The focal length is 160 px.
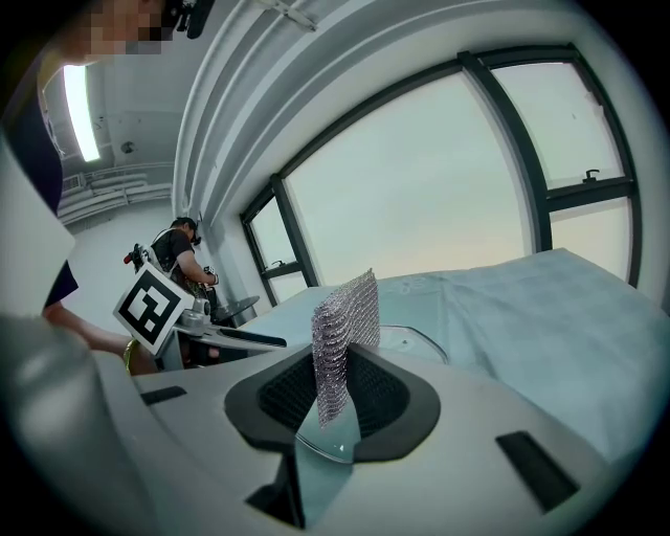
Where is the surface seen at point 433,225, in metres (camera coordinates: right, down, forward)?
(0.594, -0.237, 0.822)

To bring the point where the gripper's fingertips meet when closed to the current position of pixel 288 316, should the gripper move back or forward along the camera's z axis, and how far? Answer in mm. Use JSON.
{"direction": "forward", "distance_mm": 597}

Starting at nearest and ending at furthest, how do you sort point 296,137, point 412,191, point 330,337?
1. point 330,337
2. point 412,191
3. point 296,137

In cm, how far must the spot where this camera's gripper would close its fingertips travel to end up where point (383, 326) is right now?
33.2

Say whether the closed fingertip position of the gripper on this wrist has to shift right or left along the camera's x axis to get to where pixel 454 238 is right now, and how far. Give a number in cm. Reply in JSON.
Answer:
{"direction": "right", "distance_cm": 70.8}

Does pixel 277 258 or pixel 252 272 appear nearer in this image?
pixel 277 258

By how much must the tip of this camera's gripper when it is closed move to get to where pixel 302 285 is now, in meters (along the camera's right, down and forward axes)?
(-0.327, 0.157, 1.591)

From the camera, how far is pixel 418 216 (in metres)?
0.860

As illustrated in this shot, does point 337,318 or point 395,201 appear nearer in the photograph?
point 337,318

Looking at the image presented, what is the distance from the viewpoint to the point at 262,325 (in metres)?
0.694

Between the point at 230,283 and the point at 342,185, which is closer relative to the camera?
the point at 342,185

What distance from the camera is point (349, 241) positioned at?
121.3 cm

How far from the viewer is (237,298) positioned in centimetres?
230.6

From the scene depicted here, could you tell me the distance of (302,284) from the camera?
5.545ft

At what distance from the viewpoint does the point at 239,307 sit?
1.550 m

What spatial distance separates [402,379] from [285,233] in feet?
5.535

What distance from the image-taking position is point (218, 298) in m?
2.360

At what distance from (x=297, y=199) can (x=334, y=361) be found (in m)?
1.517

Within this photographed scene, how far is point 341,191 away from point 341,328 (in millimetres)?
1184

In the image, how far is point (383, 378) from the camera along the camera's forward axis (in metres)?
0.065

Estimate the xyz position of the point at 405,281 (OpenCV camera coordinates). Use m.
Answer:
(0.310, 0.064, 0.635)

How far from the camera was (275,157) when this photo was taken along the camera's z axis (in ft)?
3.641

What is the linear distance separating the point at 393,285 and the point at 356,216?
648 millimetres

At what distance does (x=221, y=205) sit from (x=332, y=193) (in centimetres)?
153.0

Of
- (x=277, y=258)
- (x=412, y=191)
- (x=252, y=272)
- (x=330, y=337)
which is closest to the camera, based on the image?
(x=330, y=337)

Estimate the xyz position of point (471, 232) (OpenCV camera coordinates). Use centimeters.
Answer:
(77.1, -18.4, 70.3)

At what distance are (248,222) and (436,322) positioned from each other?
2280 millimetres
